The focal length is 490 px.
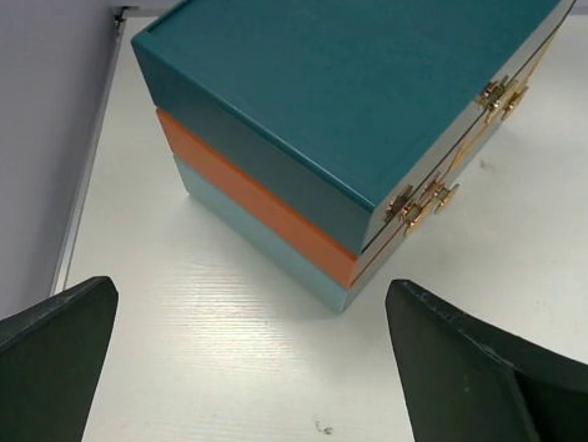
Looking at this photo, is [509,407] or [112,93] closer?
[509,407]

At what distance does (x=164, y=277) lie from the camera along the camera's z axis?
1.731 ft

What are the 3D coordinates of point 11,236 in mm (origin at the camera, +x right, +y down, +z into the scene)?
(-286, 16, 477)

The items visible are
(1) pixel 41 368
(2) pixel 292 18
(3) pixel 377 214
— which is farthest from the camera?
(2) pixel 292 18

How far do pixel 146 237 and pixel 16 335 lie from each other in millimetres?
472

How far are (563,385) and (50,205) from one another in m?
0.578

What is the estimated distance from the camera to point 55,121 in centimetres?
56.3

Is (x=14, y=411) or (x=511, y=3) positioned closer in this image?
(x=14, y=411)

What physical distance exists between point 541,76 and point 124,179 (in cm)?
54.9

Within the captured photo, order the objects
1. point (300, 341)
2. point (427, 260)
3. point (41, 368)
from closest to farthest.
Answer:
point (41, 368), point (300, 341), point (427, 260)

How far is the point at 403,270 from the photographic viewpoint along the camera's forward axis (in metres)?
0.528

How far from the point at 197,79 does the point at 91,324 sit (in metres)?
0.248

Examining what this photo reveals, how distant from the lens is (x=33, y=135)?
0.514 meters

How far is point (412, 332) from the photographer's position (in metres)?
0.127

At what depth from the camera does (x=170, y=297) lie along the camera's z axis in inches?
20.35

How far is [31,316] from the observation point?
10.3 cm

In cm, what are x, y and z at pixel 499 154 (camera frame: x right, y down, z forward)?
(24.5, -8.0, 59.6)

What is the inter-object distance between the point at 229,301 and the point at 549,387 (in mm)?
463

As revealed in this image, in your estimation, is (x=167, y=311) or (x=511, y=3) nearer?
(x=511, y=3)

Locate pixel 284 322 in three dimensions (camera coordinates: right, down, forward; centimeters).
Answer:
(-1.1, 10.5, 50.3)

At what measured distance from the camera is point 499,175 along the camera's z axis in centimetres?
58.2

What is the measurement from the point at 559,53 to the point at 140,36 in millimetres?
570

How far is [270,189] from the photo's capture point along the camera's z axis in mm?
381
